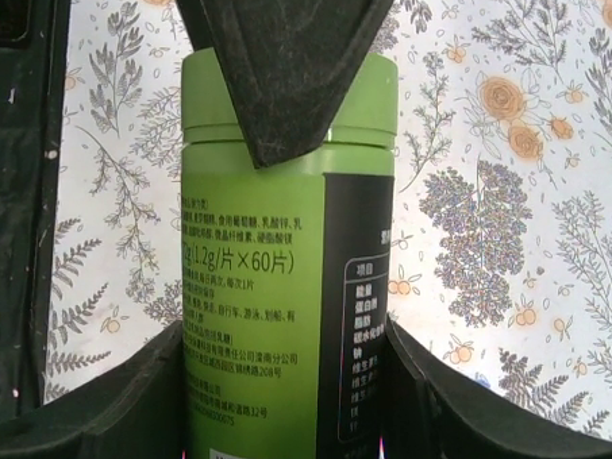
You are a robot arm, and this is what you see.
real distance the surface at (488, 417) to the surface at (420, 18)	43 centimetres
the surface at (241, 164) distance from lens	10 centimetres
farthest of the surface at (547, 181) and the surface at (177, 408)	the surface at (547, 181)
